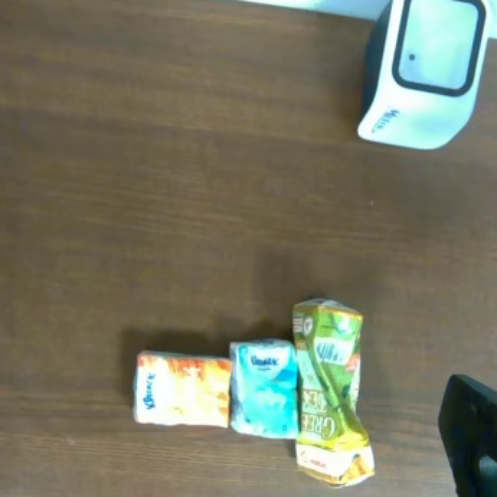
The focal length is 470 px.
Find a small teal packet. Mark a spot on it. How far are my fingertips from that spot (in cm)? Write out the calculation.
Where the fingertips would meet: pixel (211, 404), depth ≈ 9.5 cm
Small teal packet: pixel (265, 369), depth ≈ 36.9 cm
Ahead = object depth - fingertip depth = 36.9 - 9.5 = 27.4 cm
Right of the fingertips ≈ 4.0 cm
Down from the fingertips ≈ 6.9 cm
Distance = √(ahead² + right² + down²) = √(27.4² + 4.0² + 6.9²) = 28.5 cm
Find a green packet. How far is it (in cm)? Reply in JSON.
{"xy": [333, 441], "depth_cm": 34.9}
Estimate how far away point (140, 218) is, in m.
0.42
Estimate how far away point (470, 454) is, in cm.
8.2
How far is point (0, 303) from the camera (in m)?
0.39
